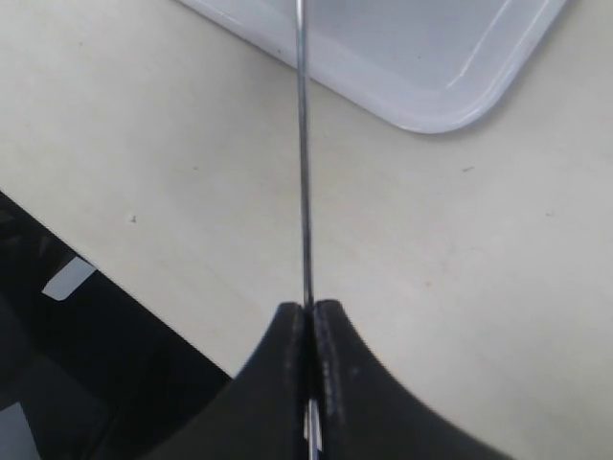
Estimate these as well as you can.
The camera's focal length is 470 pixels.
> How much more distant than the spot at (x=374, y=123) is the spot at (x=254, y=333)?
3.5 cm
> From this vantage point, how far off is the spot at (x=440, y=143)?
20.6 cm
> Which one's further back, the spot at (x=128, y=18) or the spot at (x=40, y=287)?
the spot at (x=40, y=287)
> depth of the spot at (x=526, y=120)
19.7 cm
